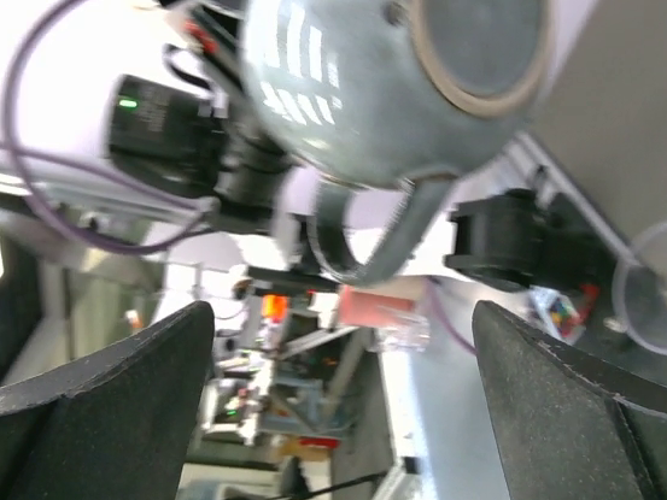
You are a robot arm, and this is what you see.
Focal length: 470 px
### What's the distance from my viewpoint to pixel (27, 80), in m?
Around 0.643m.

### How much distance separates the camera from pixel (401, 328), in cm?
Around 86.5cm.

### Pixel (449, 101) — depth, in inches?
Around 4.8in.

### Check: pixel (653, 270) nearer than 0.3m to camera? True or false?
False.

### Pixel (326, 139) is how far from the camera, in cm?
Around 13.2cm.

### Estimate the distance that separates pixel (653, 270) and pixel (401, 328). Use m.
Around 0.506m.

